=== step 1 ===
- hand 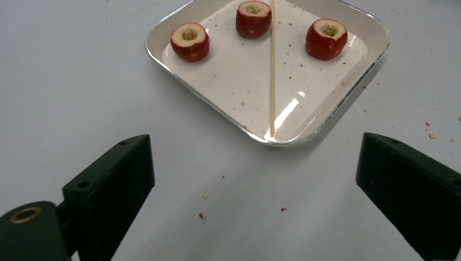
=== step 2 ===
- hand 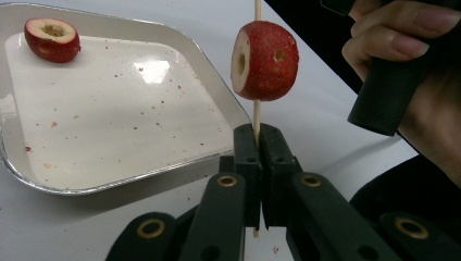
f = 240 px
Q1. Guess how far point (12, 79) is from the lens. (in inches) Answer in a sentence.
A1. Measured from the camera, point (12, 79) is 5.4 inches away.

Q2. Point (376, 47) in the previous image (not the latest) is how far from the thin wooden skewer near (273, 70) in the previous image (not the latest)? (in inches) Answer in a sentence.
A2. The 3D distance between the thin wooden skewer near (273, 70) in the previous image (not the latest) and point (376, 47) in the previous image (not the latest) comes to 3.3 inches.

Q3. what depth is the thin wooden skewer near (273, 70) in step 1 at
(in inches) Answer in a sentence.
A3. The thin wooden skewer near (273, 70) in step 1 sits 7.2 inches from the camera.

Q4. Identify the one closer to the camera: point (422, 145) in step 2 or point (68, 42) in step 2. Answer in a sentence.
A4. Of point (422, 145) in step 2 and point (68, 42) in step 2, the shallower in depth is point (422, 145) in step 2.

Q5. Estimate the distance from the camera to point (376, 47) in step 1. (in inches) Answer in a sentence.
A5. The distance from the camera to point (376, 47) in step 1 is 7.3 inches.

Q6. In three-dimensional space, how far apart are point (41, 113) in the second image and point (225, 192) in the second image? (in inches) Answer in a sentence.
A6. Point (225, 192) in the second image lies at a distance from point (41, 113) in the second image of about 5.1 inches.

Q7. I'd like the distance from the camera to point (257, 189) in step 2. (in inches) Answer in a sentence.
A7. The photo places point (257, 189) in step 2 at a depth of 3.0 inches.

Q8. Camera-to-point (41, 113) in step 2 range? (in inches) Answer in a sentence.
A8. The camera is separated from point (41, 113) in step 2 by 5.2 inches.

